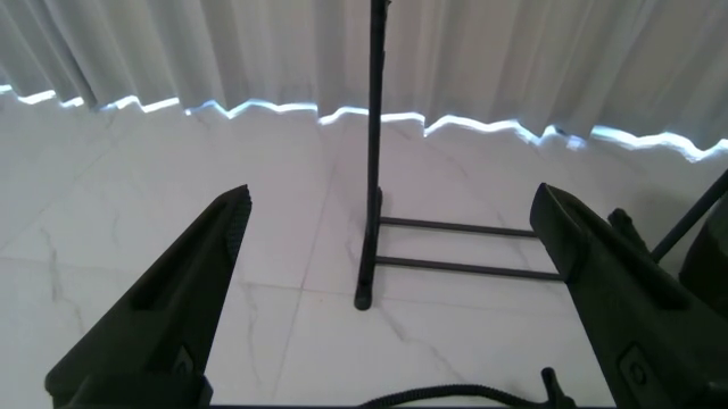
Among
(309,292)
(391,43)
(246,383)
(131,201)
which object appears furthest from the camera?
(391,43)

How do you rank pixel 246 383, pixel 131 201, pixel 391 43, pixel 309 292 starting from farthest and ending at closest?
pixel 391 43 > pixel 131 201 > pixel 309 292 > pixel 246 383

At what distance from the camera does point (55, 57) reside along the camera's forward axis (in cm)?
134.5

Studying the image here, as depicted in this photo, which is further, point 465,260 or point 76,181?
point 76,181

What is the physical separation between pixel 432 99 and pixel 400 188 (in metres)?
0.40

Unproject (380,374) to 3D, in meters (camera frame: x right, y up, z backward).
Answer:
(0.038, -0.348, -0.760)

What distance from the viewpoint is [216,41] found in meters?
1.30

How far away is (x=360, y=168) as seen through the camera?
1.24 meters

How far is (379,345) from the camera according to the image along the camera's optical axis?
80.5 cm

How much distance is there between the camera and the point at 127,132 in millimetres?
1341

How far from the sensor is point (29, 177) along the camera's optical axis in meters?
1.15

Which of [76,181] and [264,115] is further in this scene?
[264,115]

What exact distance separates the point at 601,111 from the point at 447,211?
76.9cm

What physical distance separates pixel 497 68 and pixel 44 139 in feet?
5.32

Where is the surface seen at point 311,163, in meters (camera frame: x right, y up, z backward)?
(-0.175, 0.151, -1.263)

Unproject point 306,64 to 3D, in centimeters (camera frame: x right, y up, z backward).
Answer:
(-20.5, 52.8, -135.3)

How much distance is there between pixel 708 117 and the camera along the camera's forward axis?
4.287 feet

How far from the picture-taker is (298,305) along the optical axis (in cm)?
87.3

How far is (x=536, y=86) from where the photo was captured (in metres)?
1.31

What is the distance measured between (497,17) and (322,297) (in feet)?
3.40

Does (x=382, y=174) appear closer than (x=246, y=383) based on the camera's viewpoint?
No

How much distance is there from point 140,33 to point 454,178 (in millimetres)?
1219

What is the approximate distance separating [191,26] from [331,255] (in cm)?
97.1
